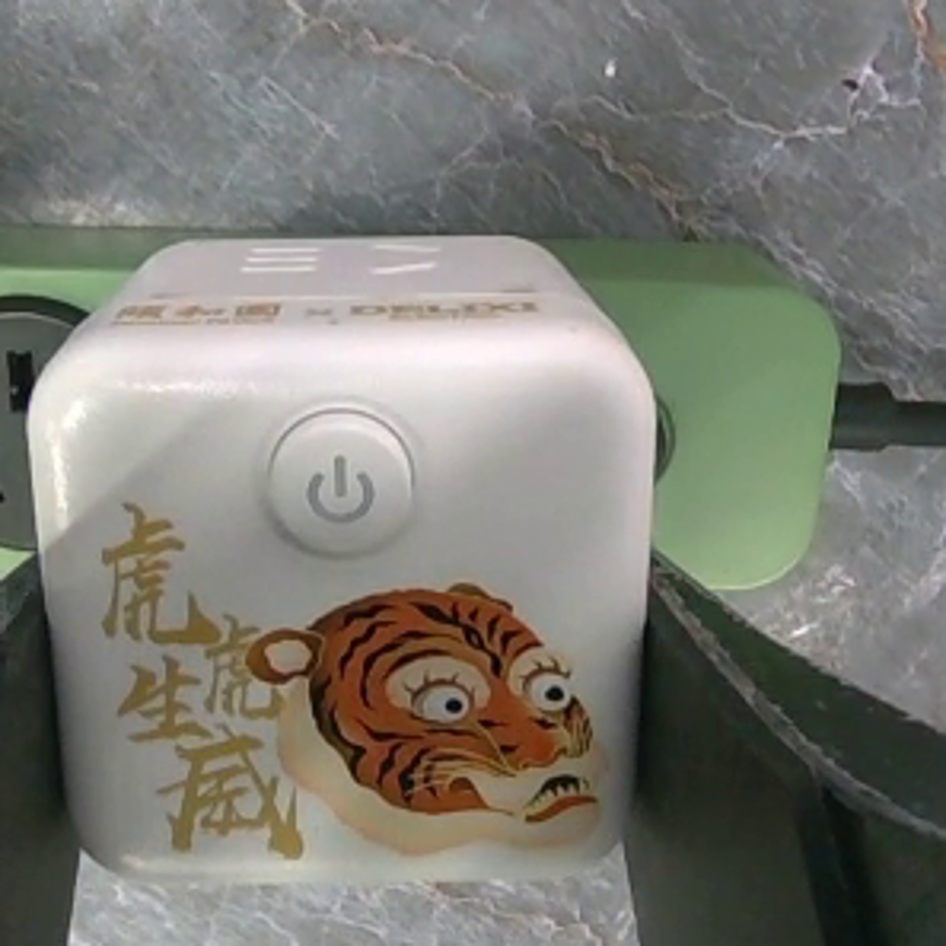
**Question:** What's the camera depth reading for the power button (centimeters)? No need to be exact.
**Answer:** 11 centimetres

**Question:** Does the power button stretch wider than 3 centimetres?
**Answer:** no

